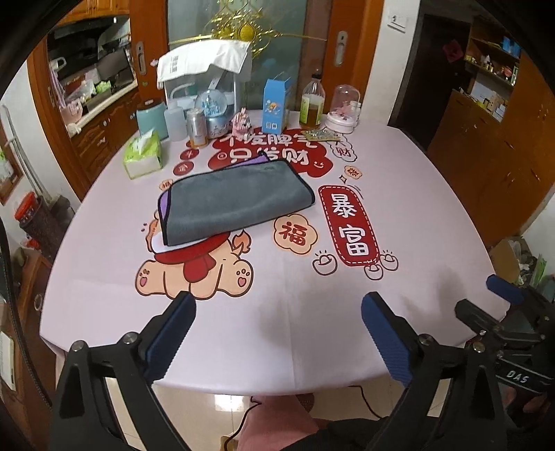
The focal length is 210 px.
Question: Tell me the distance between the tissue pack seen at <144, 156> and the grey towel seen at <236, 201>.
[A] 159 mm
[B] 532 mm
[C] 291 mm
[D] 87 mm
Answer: C

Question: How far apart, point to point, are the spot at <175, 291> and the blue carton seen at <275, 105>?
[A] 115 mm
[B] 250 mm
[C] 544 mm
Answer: C

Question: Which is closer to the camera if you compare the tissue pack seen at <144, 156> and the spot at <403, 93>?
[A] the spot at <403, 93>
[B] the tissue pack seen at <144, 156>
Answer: B

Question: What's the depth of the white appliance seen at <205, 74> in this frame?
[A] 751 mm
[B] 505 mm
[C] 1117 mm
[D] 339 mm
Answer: B

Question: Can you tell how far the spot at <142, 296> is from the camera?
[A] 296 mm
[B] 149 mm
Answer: A

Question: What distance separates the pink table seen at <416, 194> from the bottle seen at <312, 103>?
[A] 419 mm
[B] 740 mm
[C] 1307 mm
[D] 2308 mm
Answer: A

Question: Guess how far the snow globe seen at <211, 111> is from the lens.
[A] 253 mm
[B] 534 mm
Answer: B

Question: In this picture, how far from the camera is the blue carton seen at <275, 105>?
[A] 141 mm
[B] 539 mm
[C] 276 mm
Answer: B

